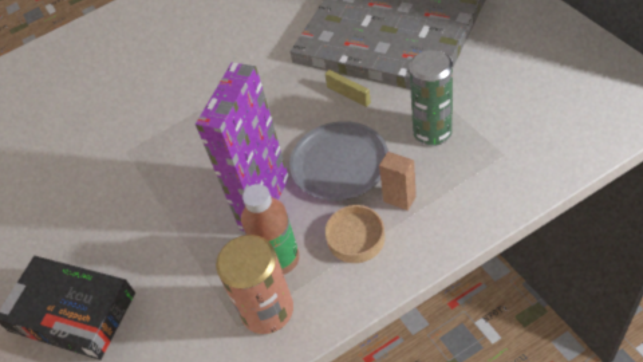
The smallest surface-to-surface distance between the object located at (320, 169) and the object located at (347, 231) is 1.8 cm.
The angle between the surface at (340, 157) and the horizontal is 0 deg.
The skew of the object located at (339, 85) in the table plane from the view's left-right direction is 40 deg.
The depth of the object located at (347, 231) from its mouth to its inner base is 1.5 cm.
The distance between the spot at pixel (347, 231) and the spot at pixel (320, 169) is 11.0 cm.
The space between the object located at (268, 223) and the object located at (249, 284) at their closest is 1.3 cm.
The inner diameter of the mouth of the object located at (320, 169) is 12.7 cm.
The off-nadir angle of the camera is 37 deg.
